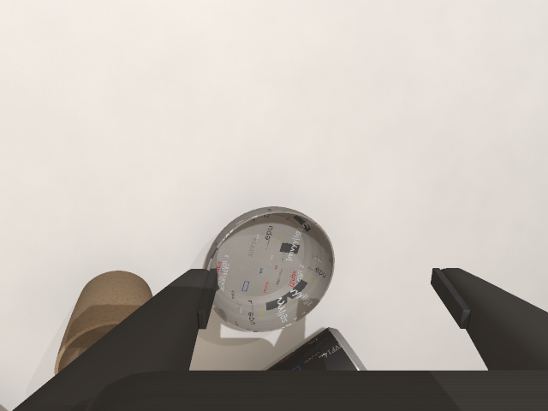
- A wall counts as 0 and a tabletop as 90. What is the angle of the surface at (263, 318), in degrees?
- Around 15 deg
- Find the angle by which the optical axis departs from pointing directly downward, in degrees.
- Around 27 deg
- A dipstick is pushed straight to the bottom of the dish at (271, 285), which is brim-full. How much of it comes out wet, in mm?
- Around 23 millimeters
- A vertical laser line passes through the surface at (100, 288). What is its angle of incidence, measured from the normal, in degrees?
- Around 85 deg
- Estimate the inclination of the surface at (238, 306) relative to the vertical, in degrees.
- Around 33 deg
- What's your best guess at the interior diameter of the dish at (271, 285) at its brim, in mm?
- Around 77 millimeters
